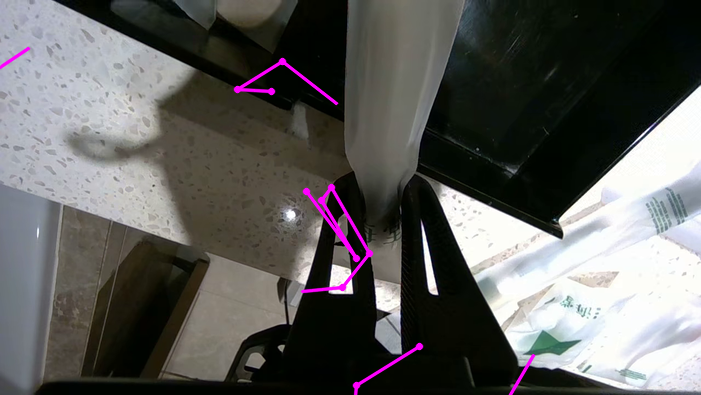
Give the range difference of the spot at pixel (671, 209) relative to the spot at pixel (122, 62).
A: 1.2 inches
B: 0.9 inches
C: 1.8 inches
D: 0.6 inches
C
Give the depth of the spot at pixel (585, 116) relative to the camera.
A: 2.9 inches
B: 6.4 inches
B
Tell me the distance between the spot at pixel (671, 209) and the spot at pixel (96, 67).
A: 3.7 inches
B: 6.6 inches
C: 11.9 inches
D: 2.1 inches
C
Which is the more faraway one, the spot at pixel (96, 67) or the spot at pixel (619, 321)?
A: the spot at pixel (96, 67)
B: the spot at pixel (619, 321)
B
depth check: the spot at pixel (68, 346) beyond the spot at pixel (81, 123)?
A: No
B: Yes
B
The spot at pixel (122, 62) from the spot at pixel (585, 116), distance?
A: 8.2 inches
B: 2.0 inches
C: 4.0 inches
A
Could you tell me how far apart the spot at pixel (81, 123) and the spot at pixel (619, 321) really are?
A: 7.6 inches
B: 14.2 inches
B
